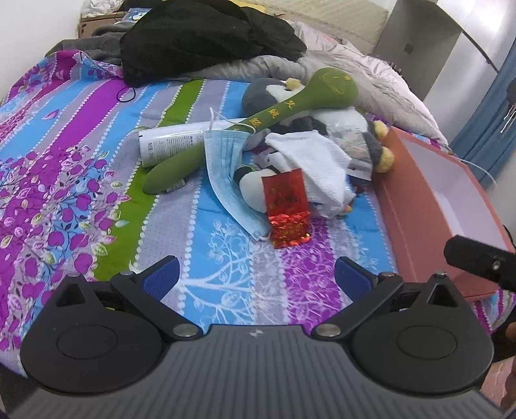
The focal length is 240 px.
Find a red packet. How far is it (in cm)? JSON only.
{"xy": [287, 209], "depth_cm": 31.4}
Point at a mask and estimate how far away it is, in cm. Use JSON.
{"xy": [226, 167], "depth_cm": 35.7}
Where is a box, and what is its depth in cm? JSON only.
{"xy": [419, 225], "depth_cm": 31.4}
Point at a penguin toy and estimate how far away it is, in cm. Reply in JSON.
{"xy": [355, 125], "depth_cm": 40.1}
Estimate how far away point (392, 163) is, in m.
0.409
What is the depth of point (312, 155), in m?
0.316
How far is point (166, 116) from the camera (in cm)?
42.3
